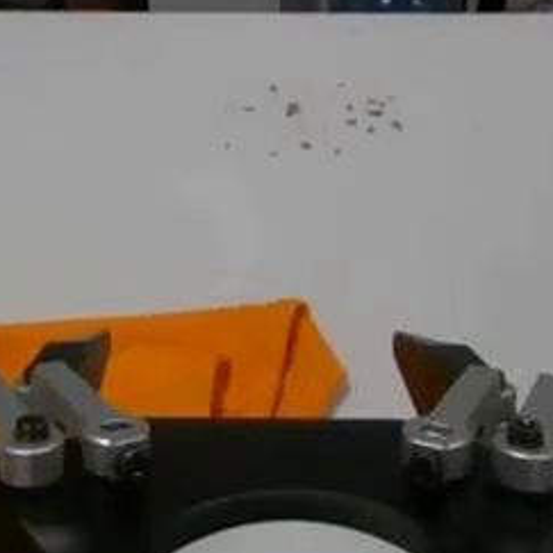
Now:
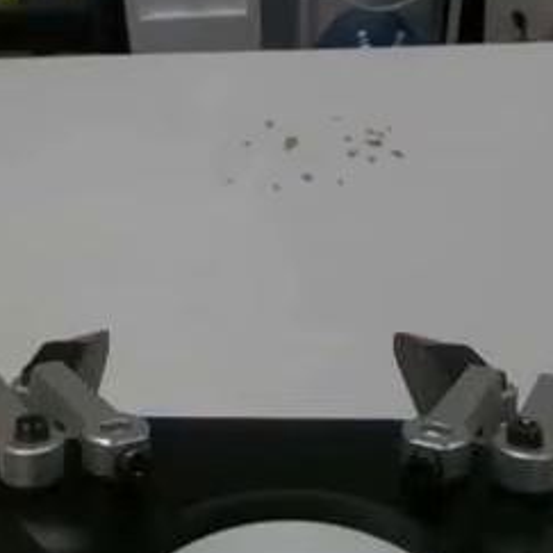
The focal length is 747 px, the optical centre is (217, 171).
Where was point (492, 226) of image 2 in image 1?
[488, 205]
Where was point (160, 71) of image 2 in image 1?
[175, 32]
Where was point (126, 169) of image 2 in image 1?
[134, 133]
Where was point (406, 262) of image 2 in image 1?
[401, 238]
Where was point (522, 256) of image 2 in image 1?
[514, 236]
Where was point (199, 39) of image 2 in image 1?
out of view
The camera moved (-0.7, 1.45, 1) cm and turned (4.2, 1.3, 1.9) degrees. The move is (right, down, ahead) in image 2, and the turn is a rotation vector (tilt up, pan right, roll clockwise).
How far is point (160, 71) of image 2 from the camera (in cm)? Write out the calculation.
Same point in image 1: (175, 32)
Lens distortion: small
With the camera's turn undone = (175, 32) rotated by (-4.2, -1.3, -1.9) degrees = (155, 90)
Disparity in y = 90 - 71 = 19 px
Pixels from centre = 90 - 171 = -81 px
Depth = (focal length · move down - pixels from centre · move ahead) / disparity = (747 · 1.45 - (-81) · 1) / 19 = (1083.15 - (-81)) / 19 = 1164.15 / 19 = 61.3 cm
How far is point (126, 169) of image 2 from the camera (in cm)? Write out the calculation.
Same point in image 1: (134, 133)
Lens distortion: small
With the camera's turn undone = (134, 133) rotated by (-4.2, -1.3, -1.9) degrees = (117, 191)
Disparity in y = 191 - 169 = 22 px
Pixels from centre = 191 - 171 = 20 px
Depth = (focal length · move down - pixels from centre · move ahead) / disparity = (747 · 1.45 - 20 · 1) / 22 = (1083.15 - 20) / 22 = 1063.15 / 22 = 48.3 cm
